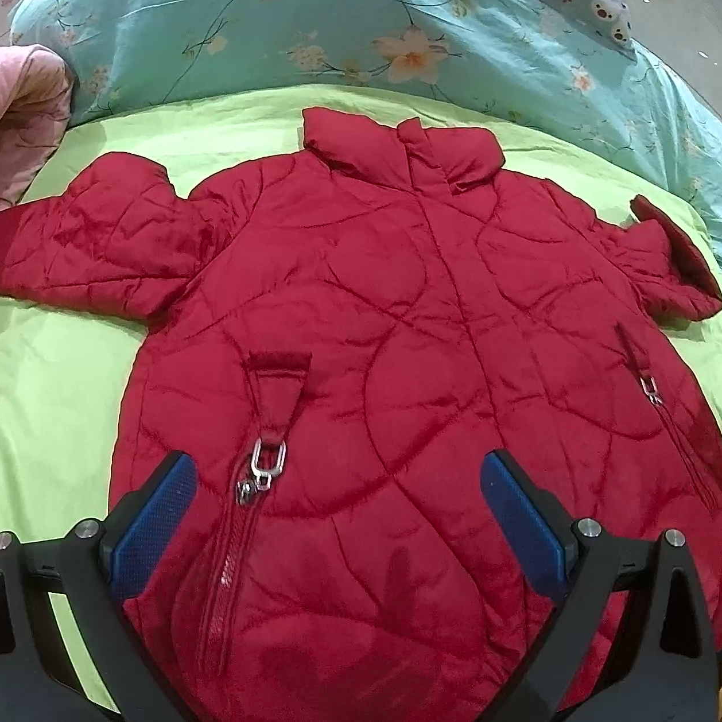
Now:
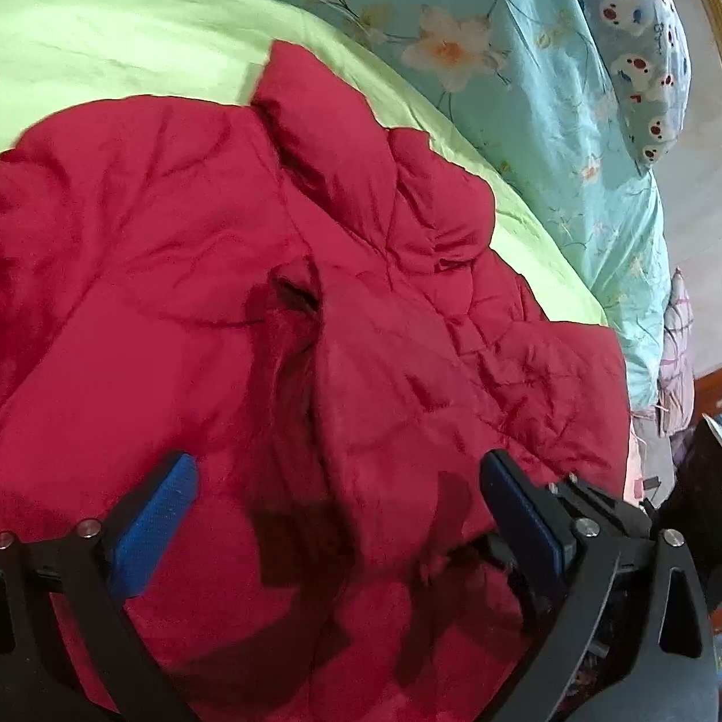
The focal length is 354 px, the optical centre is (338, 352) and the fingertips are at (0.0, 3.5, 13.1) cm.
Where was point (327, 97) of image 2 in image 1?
[340, 125]
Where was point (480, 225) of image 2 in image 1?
[477, 155]
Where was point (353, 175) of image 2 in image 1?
[368, 156]
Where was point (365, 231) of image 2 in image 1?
[392, 183]
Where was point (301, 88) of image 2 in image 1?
[323, 127]
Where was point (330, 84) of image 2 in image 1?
[339, 117]
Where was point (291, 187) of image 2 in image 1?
[339, 176]
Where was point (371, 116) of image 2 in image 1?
[375, 123]
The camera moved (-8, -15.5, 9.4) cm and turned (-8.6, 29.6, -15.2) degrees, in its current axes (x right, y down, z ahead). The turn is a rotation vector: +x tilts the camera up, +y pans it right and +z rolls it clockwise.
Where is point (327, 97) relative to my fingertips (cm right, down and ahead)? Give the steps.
In image 1: (340, 125)
Lens distortion: too large to triangulate
Estimated depth ≈ 19.5 cm
Right of the camera ≈ -0.8 cm
Down from the camera ≈ -17.2 cm
Offset = (right, down, depth) - fingertips = (-0.8, -17.2, 19.5) - (0.0, 3.5, 13.1) = (-0.8, -20.7, 6.4) cm
Between the fingers? no
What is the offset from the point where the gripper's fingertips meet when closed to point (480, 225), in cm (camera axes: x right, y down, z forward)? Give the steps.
In image 1: (477, 155)
Lens distortion: too large to triangulate
Estimated depth ≈ 28.9 cm
Right of the camera ≈ 12.9 cm
Down from the camera ≈ -11.5 cm
Offset = (right, down, depth) - fingertips = (12.9, -11.5, 28.9) - (0.0, 3.5, 13.1) = (12.9, -15.0, 15.8) cm
Between the fingers? no
